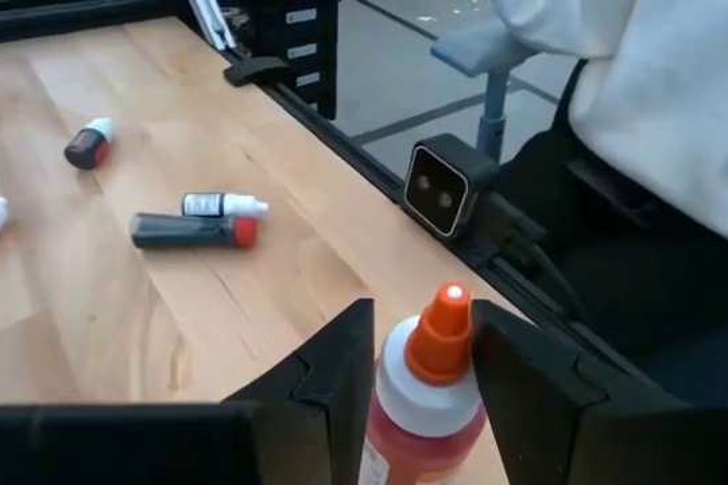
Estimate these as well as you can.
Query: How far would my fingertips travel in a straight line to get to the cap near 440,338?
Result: 1.0 centimeters.
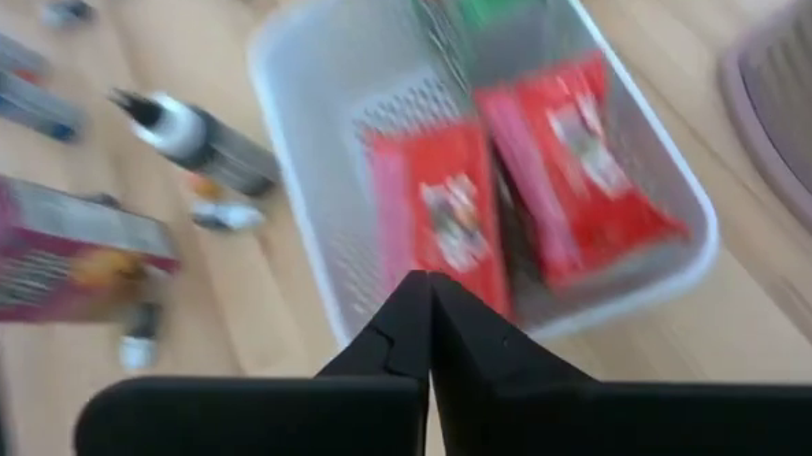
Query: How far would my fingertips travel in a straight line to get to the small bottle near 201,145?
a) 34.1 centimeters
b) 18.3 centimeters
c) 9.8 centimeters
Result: b) 18.3 centimeters
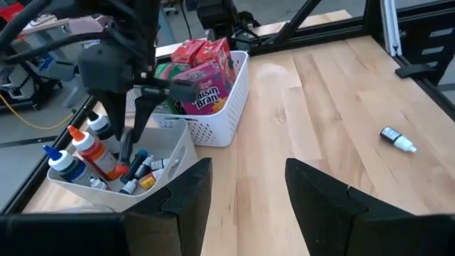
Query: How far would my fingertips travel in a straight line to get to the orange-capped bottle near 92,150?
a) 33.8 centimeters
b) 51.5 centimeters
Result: a) 33.8 centimeters
